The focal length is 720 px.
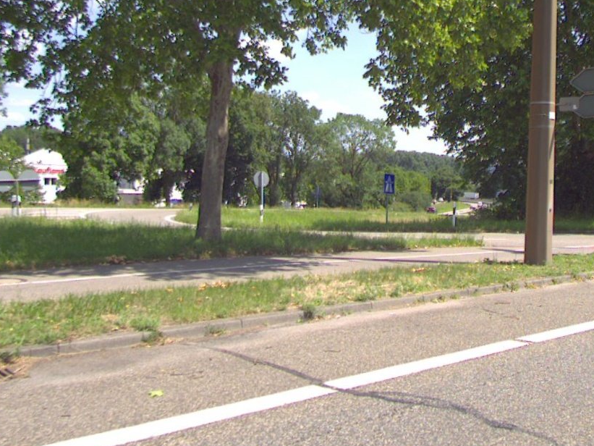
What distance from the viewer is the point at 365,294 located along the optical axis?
9.22 metres

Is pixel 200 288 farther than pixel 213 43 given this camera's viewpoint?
No

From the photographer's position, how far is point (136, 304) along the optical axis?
8244 millimetres

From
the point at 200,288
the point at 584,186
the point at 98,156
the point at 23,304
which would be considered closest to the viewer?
the point at 23,304

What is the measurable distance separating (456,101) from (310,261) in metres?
21.6

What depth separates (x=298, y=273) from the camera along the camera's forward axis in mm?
10590

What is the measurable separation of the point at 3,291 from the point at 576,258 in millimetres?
10449

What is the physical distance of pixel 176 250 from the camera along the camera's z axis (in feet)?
43.6

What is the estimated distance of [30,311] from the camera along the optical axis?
7.57 meters

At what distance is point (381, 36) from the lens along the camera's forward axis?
40.4 feet

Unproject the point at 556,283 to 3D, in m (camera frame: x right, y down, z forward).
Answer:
(4.24, 0.95, 11.67)

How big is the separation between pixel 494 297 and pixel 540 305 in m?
0.79

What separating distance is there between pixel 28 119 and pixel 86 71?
2.76m

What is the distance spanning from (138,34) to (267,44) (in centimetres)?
818

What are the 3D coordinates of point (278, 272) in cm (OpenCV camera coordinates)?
(-28, 73, 1115)

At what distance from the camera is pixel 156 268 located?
1139 centimetres

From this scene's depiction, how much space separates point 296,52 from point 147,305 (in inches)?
537

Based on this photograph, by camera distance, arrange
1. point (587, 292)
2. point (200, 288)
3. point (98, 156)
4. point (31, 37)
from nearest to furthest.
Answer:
point (200, 288) < point (587, 292) < point (31, 37) < point (98, 156)

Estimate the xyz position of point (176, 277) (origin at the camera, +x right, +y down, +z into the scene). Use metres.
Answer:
(-1.73, 0.75, 10.43)

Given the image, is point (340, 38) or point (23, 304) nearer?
point (23, 304)

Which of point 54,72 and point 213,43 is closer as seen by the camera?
point 213,43

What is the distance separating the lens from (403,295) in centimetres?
956

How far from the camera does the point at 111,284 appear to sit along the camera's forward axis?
9605mm
